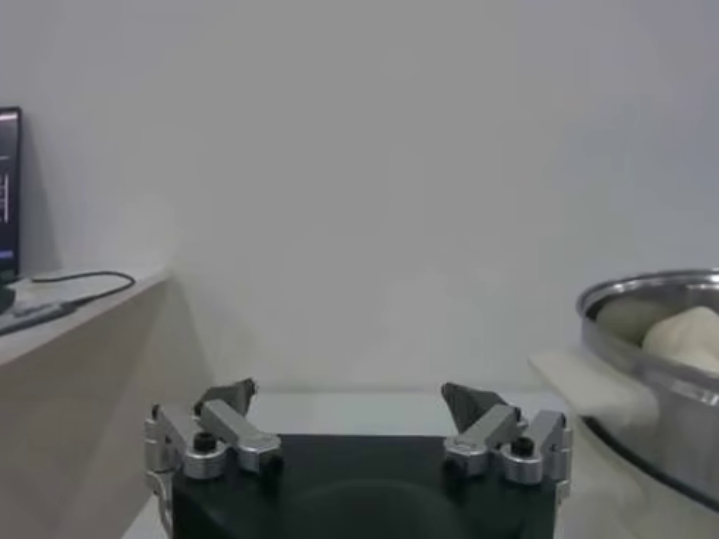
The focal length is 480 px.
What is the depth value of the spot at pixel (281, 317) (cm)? The spot at pixel (281, 317) sits about 72 cm away.
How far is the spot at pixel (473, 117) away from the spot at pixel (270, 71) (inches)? Roughly 11 in in a straight line.
